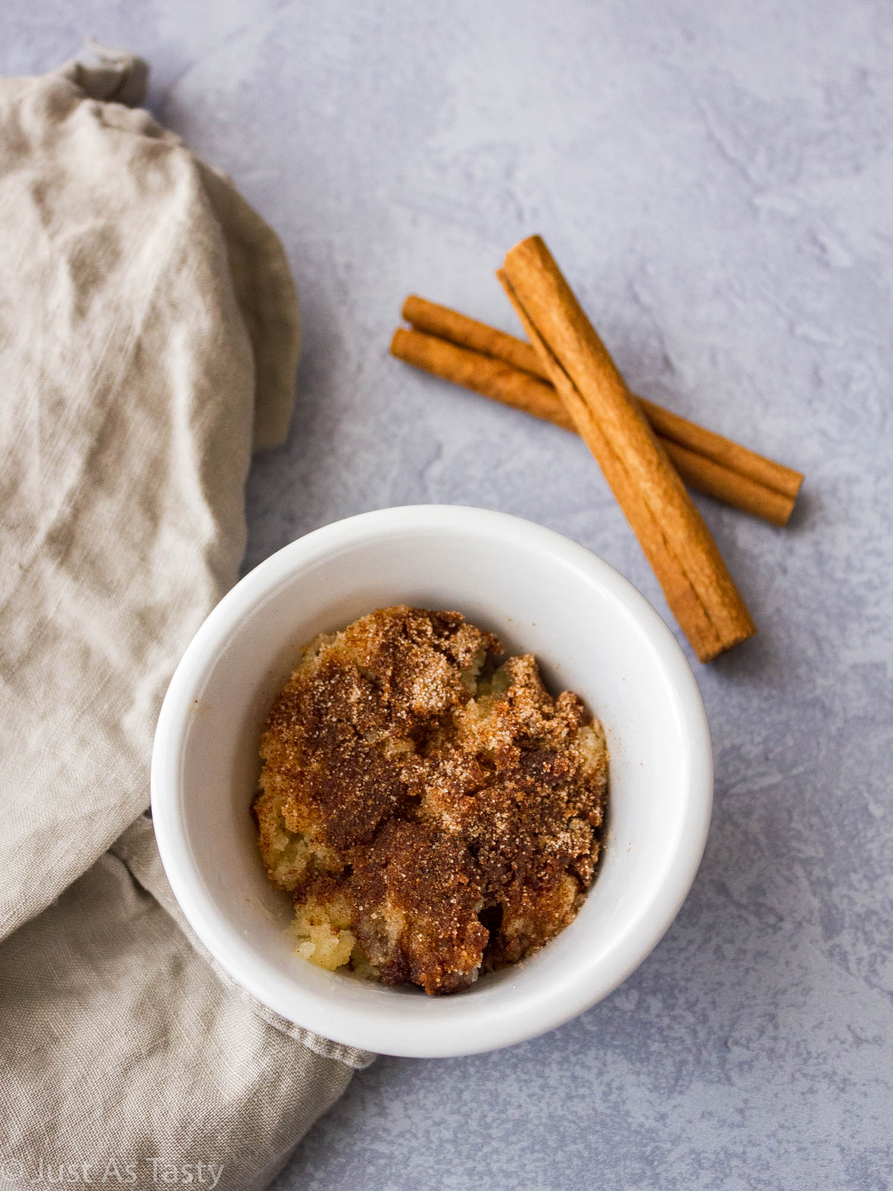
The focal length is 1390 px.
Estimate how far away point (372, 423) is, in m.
0.29
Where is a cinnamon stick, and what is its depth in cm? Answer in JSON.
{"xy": [625, 454], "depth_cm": 26.9}
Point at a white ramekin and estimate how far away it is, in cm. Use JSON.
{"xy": [527, 619], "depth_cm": 23.6}
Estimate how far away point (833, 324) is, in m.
0.29
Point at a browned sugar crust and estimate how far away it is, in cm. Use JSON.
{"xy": [426, 799], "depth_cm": 22.3}
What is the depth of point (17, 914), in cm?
24.0
